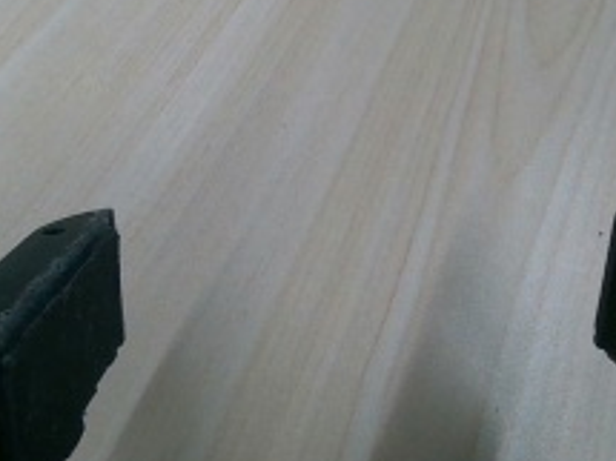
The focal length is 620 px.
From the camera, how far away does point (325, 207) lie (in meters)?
0.139

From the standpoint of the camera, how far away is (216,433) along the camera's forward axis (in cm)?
11.6

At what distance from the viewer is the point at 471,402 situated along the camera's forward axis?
0.124 metres

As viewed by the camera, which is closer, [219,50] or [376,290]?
[376,290]

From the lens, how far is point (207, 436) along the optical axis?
0.115 metres

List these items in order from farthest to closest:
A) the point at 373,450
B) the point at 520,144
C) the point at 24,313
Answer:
the point at 520,144, the point at 373,450, the point at 24,313

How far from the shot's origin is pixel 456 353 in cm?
12.8

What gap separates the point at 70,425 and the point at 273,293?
5.7 centimetres

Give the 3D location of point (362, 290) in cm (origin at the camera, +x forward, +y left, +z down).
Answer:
(13.1, -1.1, 1.3)

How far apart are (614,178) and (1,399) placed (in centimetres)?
14.2

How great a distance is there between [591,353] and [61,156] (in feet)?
0.400

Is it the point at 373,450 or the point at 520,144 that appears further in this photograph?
the point at 520,144

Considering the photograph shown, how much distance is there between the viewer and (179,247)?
131 millimetres

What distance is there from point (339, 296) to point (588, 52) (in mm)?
103

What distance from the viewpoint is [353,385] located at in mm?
123

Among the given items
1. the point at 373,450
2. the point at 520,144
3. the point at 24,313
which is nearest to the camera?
the point at 24,313

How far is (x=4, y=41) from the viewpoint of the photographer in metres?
0.147

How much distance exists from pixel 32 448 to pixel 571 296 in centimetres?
11.2

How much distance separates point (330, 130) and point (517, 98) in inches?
2.01

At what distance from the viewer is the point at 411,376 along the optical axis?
125 millimetres

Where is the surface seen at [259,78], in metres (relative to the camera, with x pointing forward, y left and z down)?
(0.152, 0.012, -0.038)

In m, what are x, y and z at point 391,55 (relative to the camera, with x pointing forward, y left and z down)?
(0.161, -0.022, -0.046)

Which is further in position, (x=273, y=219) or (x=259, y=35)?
(x=259, y=35)
